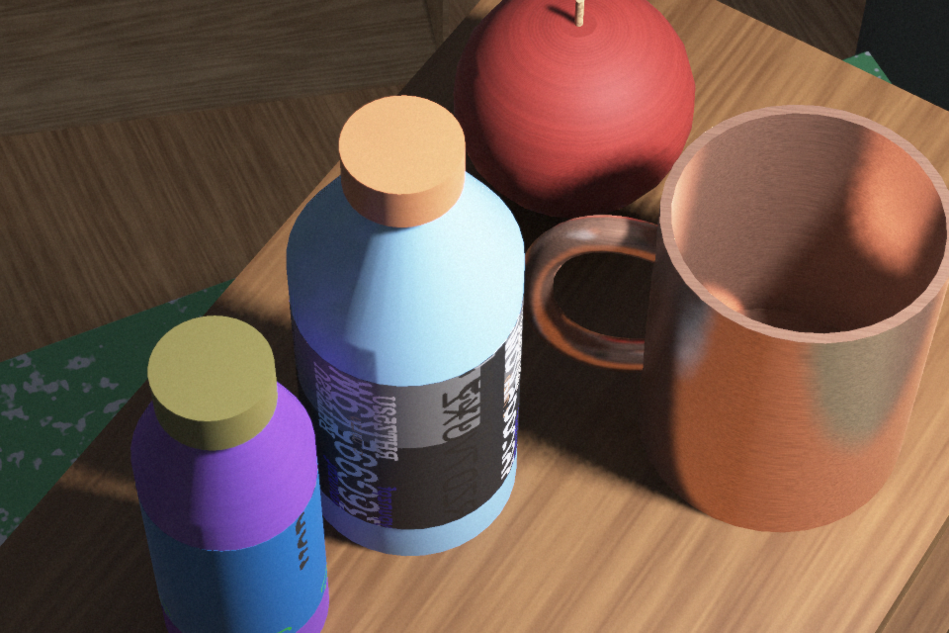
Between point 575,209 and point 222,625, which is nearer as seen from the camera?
point 222,625

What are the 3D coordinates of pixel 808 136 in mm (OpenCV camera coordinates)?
(90, -49, 657)

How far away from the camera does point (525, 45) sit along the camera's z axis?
703mm

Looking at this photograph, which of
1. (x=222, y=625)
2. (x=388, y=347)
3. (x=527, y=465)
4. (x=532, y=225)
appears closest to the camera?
(x=388, y=347)

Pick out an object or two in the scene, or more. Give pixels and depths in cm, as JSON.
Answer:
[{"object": "bottle", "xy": [408, 333], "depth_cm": 59.4}]

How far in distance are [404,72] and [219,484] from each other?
1980mm

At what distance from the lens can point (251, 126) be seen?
2.508 meters

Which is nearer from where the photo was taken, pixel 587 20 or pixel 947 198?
pixel 947 198

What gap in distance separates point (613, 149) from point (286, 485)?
164 mm

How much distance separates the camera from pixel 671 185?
0.635 m

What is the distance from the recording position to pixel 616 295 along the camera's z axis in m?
0.731

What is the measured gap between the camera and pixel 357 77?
99.92 inches

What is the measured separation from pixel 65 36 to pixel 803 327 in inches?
76.61

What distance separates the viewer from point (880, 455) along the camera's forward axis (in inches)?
26.35

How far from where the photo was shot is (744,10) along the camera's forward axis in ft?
8.539

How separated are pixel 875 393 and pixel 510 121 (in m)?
0.139

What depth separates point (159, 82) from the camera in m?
2.532

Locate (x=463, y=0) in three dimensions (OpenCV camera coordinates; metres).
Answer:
(-0.012, -0.339, 2.608)
